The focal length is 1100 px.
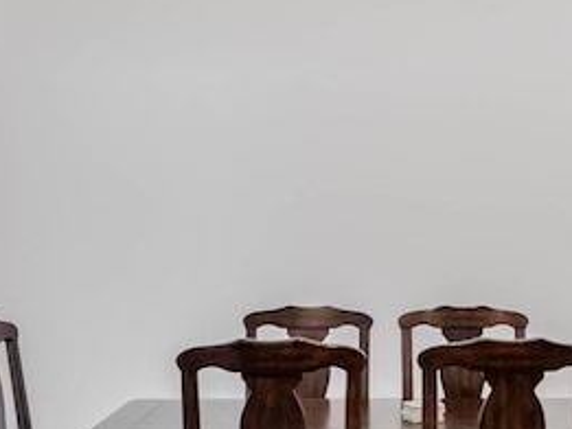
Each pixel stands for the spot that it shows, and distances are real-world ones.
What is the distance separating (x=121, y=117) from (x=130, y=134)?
0.08 m

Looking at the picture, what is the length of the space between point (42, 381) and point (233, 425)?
6.02ft

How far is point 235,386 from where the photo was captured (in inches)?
188

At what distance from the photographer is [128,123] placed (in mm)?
4730

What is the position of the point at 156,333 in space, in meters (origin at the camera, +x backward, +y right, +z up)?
(-4.72, -0.54, -0.50)

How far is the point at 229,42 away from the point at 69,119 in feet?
2.46

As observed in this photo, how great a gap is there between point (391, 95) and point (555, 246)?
0.95m

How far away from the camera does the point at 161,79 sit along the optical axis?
472cm

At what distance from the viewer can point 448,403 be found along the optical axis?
341 cm

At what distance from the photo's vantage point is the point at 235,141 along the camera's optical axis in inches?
185

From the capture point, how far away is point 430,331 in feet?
15.0

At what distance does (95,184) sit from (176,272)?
50cm

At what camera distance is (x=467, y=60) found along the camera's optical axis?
4643mm

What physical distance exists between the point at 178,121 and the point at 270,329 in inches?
37.9

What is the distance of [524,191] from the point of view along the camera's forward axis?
15.2 feet

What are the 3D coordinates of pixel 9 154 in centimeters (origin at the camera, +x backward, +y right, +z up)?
(-476, -116, 26)

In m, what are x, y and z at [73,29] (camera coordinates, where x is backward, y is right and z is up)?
(-4.75, -0.90, 0.79)

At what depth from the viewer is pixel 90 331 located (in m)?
4.73
